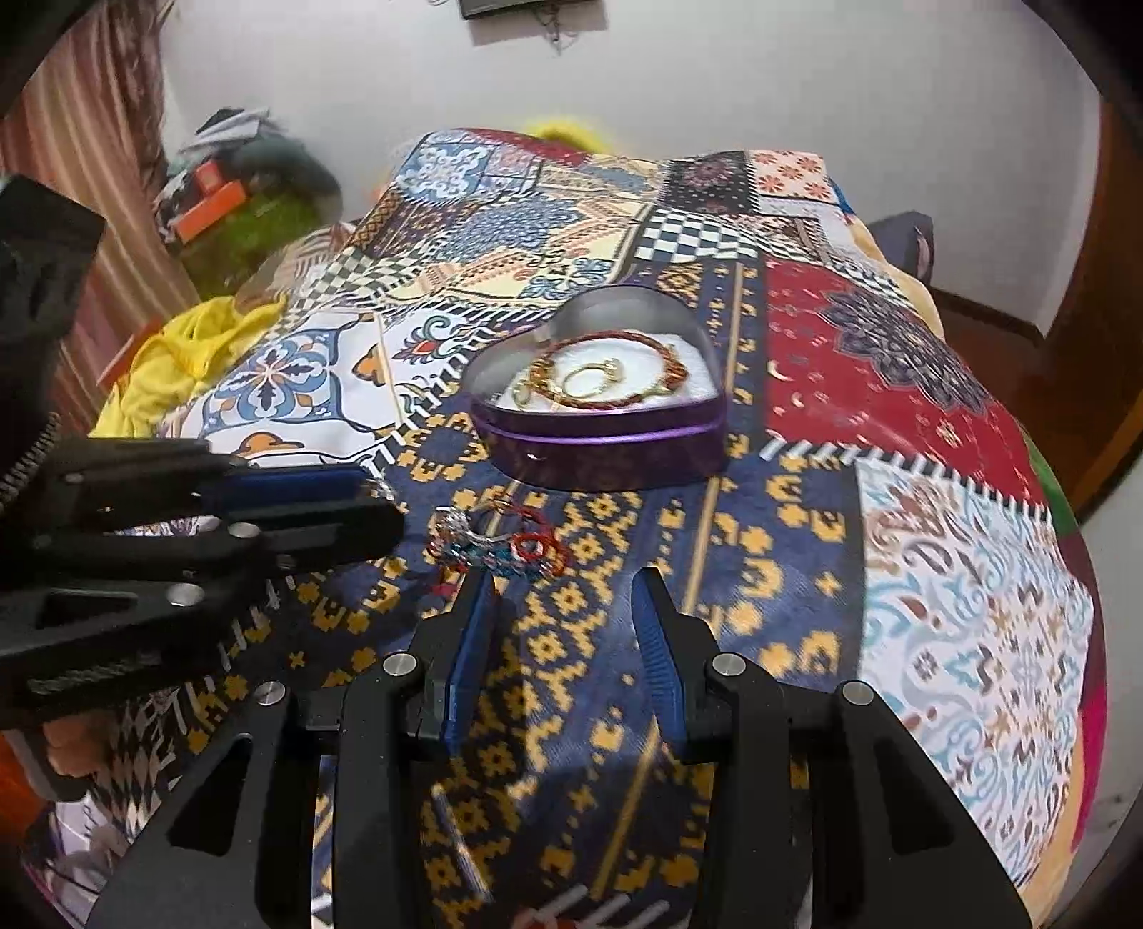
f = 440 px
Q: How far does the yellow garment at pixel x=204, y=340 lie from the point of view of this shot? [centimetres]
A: 49.6
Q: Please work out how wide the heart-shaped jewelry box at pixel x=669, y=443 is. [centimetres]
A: 9.0
